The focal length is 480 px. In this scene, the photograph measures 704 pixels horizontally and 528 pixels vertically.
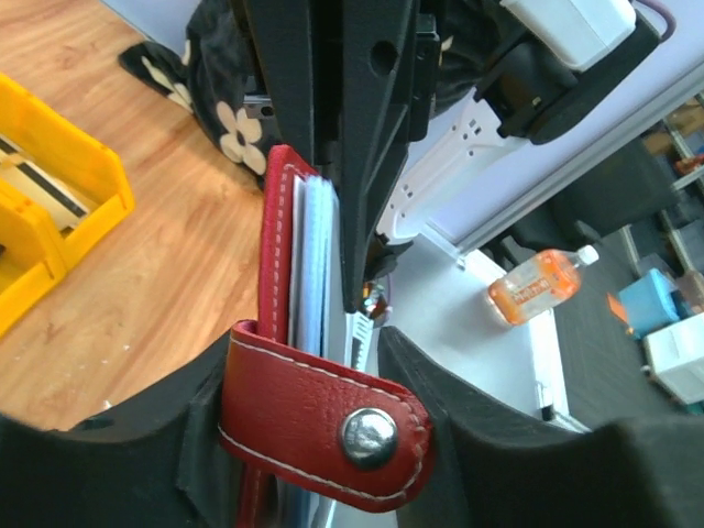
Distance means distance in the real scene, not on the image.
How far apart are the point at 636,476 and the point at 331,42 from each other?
0.458 ft

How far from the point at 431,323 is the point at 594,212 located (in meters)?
2.005

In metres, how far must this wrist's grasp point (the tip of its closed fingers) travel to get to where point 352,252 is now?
0.027

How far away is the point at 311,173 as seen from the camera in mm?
117

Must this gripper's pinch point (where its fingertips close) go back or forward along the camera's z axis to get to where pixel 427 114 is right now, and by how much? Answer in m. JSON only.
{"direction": "forward", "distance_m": 0.042}

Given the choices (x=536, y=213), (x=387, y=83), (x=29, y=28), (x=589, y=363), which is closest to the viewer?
(x=387, y=83)

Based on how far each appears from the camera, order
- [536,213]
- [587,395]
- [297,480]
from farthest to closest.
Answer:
[587,395] > [536,213] > [297,480]

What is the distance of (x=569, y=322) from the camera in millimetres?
3256

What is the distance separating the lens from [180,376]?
0.093 metres

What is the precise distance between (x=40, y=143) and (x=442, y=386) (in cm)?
55.7

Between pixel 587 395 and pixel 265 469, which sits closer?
pixel 265 469

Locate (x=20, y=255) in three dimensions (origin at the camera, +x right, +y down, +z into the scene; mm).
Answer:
(-312, -8, 421)

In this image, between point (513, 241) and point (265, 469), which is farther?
point (513, 241)

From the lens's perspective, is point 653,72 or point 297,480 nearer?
point 297,480

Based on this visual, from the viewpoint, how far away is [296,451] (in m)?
0.082

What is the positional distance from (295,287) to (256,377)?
0.094 ft

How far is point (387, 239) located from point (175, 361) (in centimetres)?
28.5

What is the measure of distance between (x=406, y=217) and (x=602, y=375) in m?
3.060

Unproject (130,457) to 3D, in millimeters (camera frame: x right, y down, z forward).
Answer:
(-22, 19, 45)

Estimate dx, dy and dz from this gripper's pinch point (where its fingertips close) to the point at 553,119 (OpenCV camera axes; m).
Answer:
(0.195, -0.152, 0.299)

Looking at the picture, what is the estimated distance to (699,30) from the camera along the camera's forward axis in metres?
0.691

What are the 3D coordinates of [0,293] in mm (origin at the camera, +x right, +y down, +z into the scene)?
(-325, 27, 412)

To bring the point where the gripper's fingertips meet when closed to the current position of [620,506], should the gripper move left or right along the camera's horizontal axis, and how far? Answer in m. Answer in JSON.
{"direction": "right", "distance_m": 0.030}

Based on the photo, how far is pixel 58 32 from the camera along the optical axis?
2.093ft

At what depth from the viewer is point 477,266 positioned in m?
1.008

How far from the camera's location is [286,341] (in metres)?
0.109

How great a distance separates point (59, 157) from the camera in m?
0.495
